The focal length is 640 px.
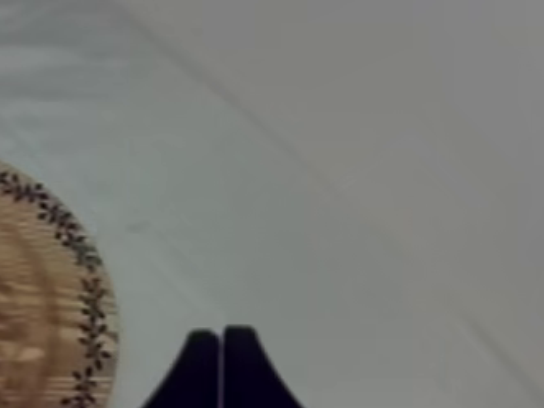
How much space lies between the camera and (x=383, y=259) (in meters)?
0.644

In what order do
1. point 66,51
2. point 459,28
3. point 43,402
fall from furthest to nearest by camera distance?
point 66,51 > point 459,28 > point 43,402

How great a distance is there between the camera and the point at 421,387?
1.921 ft

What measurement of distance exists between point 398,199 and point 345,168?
2.43 inches

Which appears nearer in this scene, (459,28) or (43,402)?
(43,402)

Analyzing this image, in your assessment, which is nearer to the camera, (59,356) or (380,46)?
(59,356)

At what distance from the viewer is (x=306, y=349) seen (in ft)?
1.826

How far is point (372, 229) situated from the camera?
65.6 cm

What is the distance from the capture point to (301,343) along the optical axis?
557 mm

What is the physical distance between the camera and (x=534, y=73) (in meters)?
0.507

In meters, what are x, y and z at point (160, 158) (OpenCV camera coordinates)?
(-0.104, -0.042, 0.592)

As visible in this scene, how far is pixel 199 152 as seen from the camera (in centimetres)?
61.3

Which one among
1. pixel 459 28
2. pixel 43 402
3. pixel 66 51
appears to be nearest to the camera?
pixel 43 402

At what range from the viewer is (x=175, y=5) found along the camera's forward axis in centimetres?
64.2

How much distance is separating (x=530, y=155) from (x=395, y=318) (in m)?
0.204

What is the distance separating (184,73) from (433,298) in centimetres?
34.9

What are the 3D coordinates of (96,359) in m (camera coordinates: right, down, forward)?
(-0.133, 0.119, 0.464)

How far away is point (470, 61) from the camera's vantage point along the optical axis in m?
0.530

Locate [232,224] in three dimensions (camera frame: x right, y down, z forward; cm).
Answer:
(-3.6, 1.9, 58.9)

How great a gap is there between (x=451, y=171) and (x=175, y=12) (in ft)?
1.068

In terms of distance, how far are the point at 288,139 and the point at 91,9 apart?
0.839ft

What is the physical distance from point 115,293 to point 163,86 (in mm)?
231
